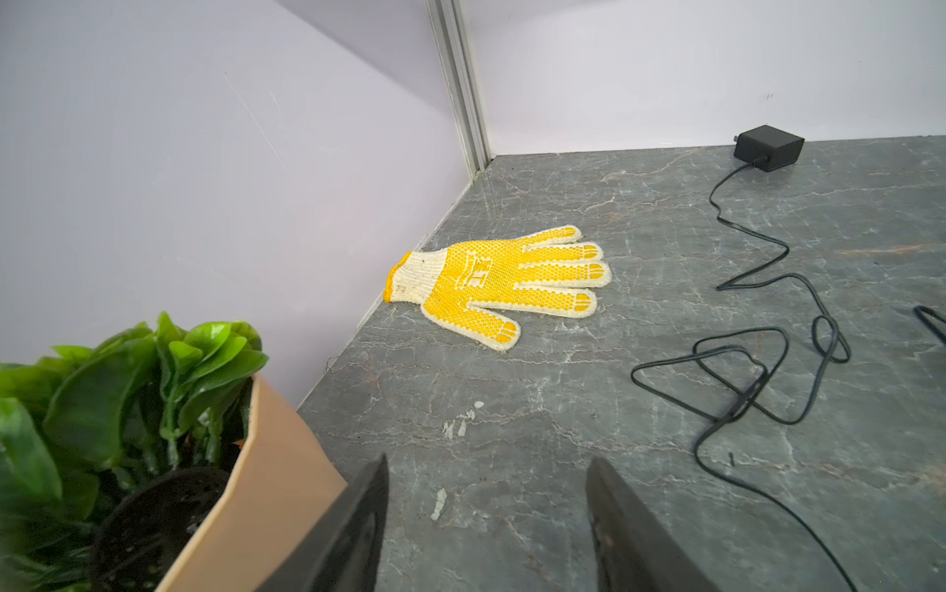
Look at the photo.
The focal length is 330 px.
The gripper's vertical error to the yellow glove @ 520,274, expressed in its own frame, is 5.2 cm down.
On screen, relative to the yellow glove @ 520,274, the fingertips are lower.
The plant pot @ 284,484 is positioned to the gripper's left.
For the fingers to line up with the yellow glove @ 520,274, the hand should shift 4.7 cm to the right.
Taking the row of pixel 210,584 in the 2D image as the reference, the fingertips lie above it.
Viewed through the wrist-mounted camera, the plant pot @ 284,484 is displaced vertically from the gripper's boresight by 5.9 cm down.
